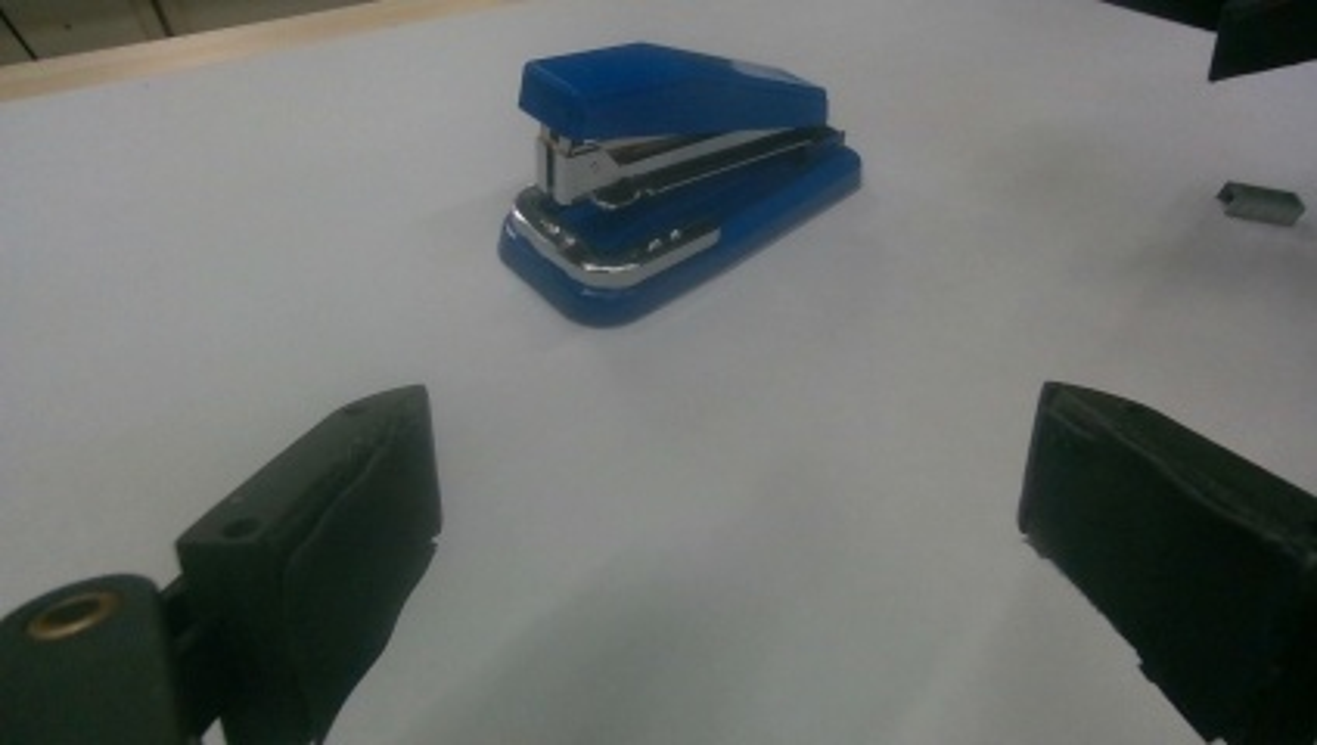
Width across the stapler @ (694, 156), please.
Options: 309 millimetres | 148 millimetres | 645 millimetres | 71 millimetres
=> 71 millimetres
